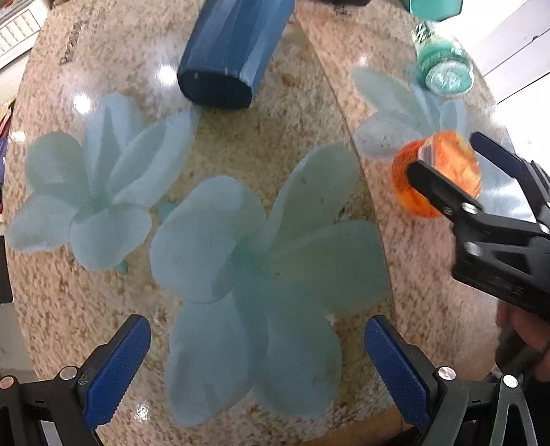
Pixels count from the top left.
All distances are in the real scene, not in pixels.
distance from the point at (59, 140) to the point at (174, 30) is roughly 154 mm
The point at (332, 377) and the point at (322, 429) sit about 55 mm from each other.
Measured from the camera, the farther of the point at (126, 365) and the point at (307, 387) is the point at (307, 387).
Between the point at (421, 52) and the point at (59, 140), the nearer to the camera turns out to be the point at (59, 140).
